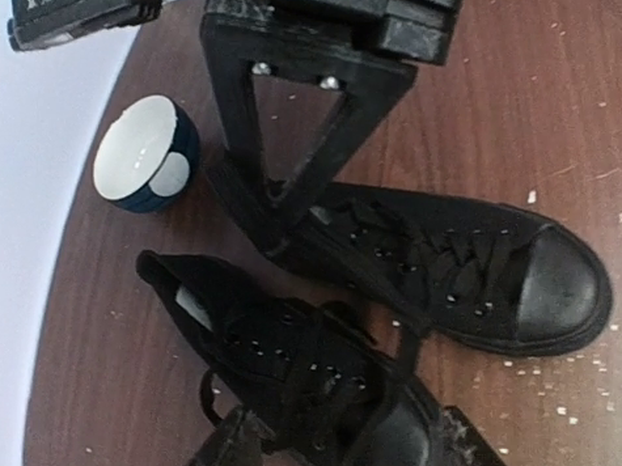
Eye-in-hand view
Which way does the bowl at (147, 164) travel if it's shoved outward, away from the photo's middle, left or right?
left
To slide the bowl at (147, 164) away from the centre of the photo, which side of it should I push, right or left?
right
